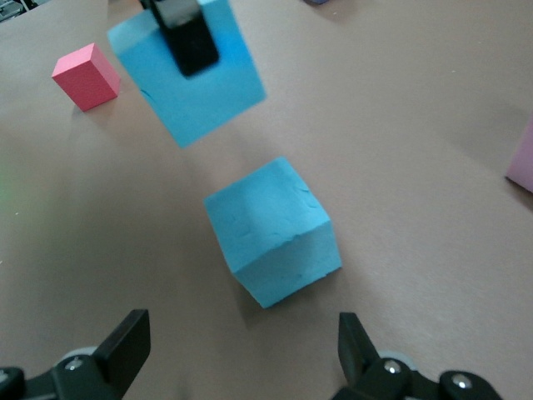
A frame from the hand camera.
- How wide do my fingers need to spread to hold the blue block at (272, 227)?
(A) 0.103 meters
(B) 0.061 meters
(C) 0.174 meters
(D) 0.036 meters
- B
